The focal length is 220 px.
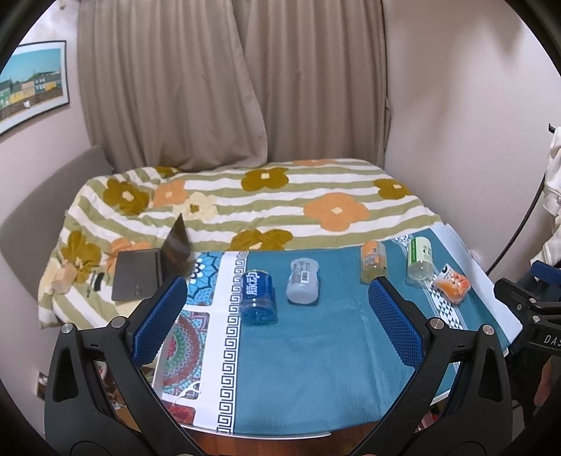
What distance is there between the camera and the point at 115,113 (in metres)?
1.061

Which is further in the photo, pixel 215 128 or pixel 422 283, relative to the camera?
pixel 215 128

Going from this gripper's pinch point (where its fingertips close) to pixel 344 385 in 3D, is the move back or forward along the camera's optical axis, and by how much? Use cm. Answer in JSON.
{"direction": "forward", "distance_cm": 11.9}

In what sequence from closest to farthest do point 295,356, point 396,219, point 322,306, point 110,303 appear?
point 295,356 < point 322,306 < point 110,303 < point 396,219

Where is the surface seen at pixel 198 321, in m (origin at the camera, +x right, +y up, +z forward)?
(-0.154, -0.206, 0.364)

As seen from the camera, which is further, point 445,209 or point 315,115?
point 315,115

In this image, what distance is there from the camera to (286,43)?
1015 millimetres

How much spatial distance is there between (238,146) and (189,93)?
0.495 m

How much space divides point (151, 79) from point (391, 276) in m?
1.601

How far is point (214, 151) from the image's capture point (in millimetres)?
1374

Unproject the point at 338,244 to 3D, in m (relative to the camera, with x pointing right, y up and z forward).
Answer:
(0.221, -0.110, 0.777)

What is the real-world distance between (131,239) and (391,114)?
1.725 metres

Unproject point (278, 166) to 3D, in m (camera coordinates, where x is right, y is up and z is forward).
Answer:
(0.002, 0.299, 1.304)

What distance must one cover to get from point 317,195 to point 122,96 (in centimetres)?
141.3

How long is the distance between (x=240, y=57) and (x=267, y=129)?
21.32 inches

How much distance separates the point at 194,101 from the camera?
1159 mm

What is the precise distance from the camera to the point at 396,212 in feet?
2.876

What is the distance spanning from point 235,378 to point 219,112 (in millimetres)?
1335

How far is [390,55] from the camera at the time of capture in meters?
1.021

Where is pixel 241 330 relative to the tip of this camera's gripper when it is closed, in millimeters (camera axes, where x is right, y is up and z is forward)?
(-67, -176, 219)

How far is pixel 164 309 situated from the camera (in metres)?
0.081

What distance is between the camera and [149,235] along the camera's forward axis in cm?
87.4

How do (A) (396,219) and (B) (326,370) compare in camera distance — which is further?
(A) (396,219)

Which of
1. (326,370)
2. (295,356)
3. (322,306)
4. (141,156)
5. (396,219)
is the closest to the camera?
(326,370)

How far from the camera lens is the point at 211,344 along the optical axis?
1.064ft

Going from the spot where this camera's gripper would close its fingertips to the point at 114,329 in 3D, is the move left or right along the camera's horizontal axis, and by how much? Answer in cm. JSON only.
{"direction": "left", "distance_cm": 6.3}

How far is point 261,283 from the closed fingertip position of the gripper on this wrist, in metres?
0.257
